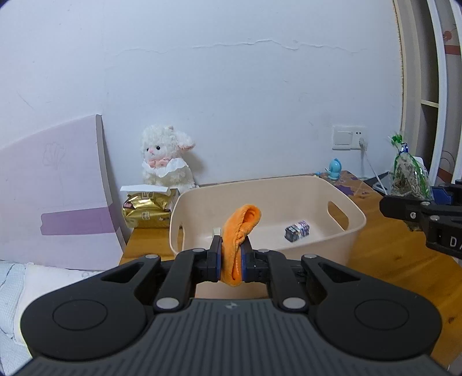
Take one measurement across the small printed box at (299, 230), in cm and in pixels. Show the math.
Real size ≈ 5.6 cm
Opposite edges: (284, 237), (309, 226)
Apparent size = √((309 − 284)² + (237 − 226)²) = 27 px
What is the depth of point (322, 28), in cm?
52.8
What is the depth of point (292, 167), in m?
0.730
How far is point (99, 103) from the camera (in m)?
0.554
